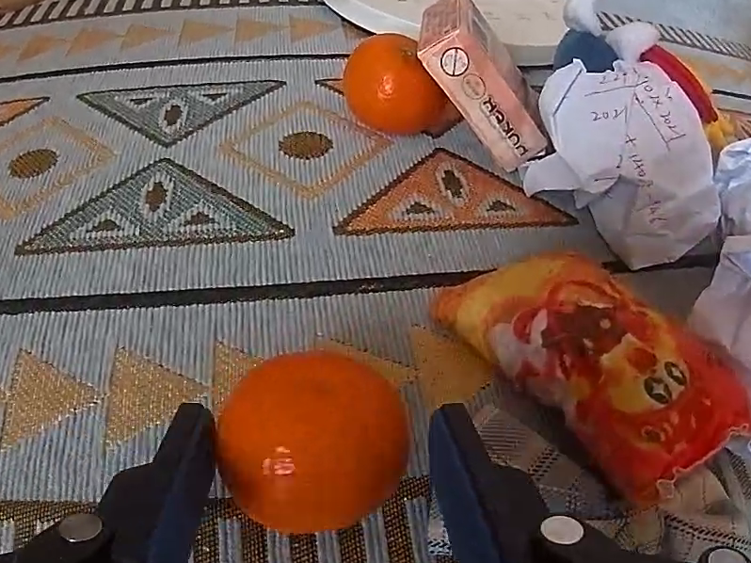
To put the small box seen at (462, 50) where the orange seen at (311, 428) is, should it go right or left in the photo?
left
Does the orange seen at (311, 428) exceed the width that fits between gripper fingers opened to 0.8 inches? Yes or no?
yes
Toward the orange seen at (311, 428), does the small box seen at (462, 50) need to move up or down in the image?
down
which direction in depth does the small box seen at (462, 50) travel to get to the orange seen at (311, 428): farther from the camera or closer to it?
closer
